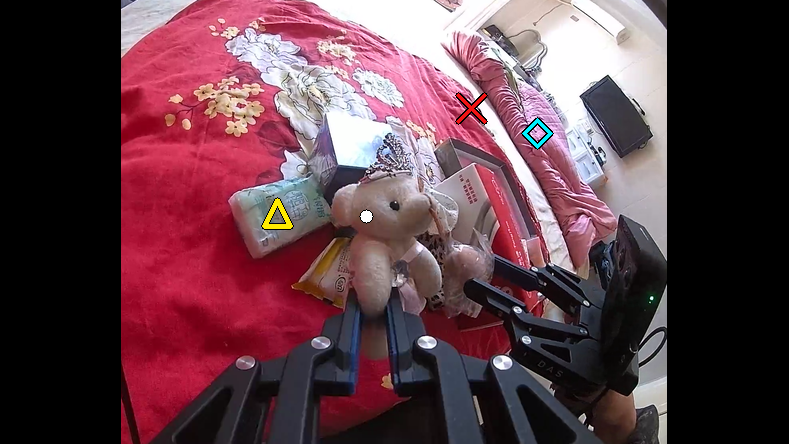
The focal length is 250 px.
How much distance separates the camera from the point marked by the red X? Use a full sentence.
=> The point marked by the red X lies at roughly 67.0cm from the camera.
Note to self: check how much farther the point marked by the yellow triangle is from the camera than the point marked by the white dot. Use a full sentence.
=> From the camera, the point marked by the yellow triangle is more distant than the point marked by the white dot by 4.6cm.
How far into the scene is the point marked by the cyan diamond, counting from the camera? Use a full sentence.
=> The point marked by the cyan diamond sits 84.0cm from the camera.
